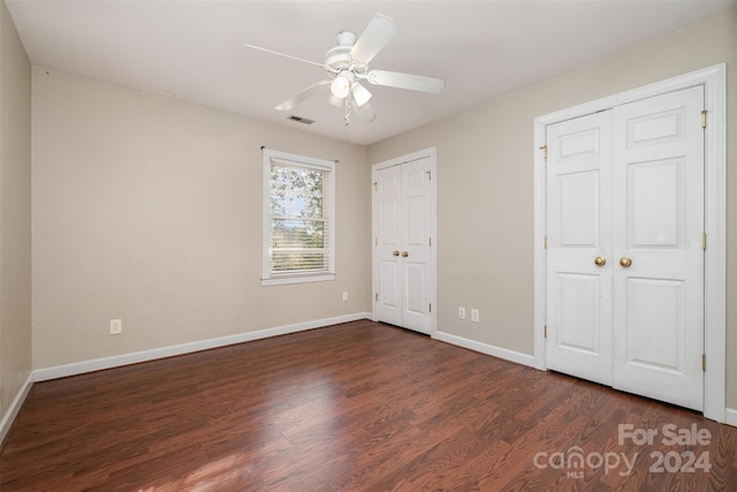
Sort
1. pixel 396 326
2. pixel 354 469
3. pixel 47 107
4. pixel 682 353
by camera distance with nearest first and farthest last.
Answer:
1. pixel 354 469
2. pixel 682 353
3. pixel 47 107
4. pixel 396 326

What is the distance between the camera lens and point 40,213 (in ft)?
8.92

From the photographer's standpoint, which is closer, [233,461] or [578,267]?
[233,461]

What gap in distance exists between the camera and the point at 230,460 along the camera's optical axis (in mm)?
1758

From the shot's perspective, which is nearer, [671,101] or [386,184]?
[671,101]

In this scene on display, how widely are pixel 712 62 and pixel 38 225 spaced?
5005 millimetres

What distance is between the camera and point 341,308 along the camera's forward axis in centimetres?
470

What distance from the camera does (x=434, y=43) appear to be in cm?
239

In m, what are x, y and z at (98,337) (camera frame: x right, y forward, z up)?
(-2.39, 2.97, -0.81)

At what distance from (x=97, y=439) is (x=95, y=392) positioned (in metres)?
0.80

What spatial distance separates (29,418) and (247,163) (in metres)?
2.78

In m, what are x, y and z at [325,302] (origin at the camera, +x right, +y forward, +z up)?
(-0.58, 4.53, -0.76)

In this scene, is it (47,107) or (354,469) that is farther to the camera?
(47,107)

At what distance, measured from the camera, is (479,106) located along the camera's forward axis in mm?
3459

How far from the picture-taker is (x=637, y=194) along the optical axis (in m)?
2.45

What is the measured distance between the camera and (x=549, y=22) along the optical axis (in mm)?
2184

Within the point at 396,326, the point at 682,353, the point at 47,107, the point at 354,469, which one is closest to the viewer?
the point at 354,469

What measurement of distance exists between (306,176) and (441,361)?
278cm

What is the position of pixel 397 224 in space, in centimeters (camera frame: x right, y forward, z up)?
(39, 446, 29)

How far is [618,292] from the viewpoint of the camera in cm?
255

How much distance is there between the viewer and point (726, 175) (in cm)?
208

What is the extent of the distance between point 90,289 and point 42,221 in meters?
0.65

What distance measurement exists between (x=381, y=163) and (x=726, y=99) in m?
3.30
